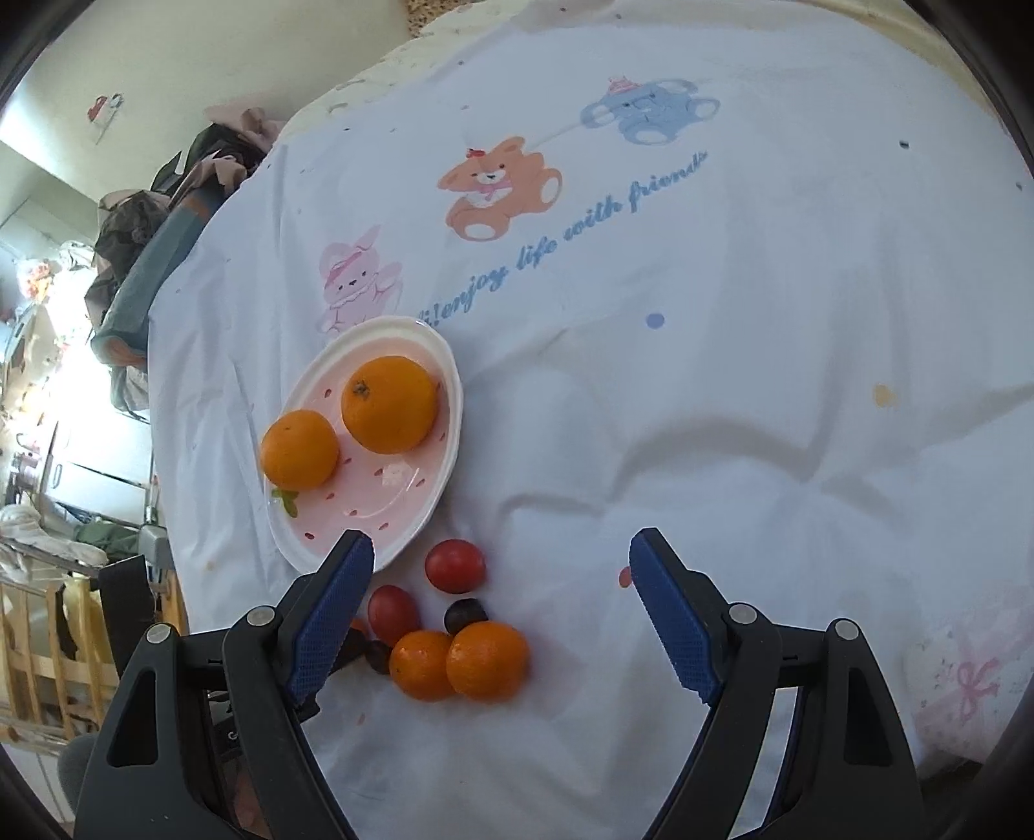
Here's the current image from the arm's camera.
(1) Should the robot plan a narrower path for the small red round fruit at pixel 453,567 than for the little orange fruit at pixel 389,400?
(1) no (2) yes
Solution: 2
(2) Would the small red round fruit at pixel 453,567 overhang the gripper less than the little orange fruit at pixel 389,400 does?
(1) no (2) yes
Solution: 2
